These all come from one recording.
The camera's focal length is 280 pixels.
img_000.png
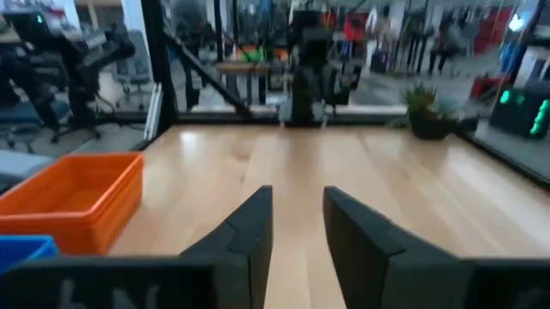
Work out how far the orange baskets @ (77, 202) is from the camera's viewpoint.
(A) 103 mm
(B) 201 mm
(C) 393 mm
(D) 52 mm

C

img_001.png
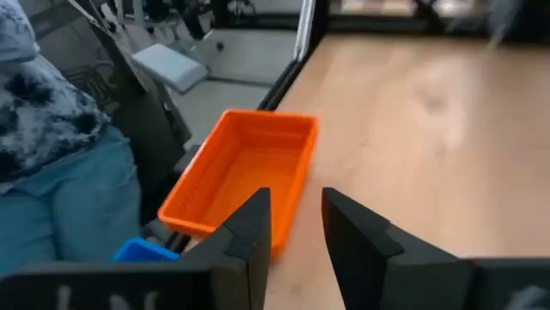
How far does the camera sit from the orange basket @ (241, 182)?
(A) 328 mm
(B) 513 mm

A

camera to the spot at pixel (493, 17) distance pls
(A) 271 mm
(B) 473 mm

B

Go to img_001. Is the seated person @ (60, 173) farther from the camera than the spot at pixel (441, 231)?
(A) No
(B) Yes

B

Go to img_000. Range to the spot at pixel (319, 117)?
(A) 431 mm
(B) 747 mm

B

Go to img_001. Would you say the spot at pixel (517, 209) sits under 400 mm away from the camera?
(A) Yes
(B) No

A

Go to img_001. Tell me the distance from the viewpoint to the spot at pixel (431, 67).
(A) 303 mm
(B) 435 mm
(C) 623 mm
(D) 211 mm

B

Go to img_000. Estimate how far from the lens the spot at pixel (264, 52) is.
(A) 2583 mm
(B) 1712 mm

B

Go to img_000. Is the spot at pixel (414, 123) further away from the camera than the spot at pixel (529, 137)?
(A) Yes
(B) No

B

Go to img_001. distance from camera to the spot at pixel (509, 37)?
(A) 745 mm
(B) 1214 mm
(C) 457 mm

C

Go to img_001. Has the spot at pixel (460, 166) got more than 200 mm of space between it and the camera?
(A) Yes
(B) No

A

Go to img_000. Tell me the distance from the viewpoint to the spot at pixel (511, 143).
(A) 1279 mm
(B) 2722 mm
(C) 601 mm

B

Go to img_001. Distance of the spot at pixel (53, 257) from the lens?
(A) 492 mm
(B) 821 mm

A

